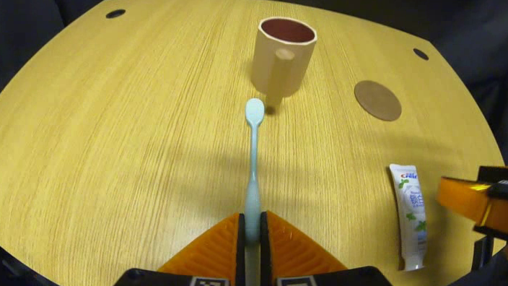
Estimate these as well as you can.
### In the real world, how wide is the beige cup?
2.7 inches.

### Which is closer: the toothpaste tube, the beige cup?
The toothpaste tube.

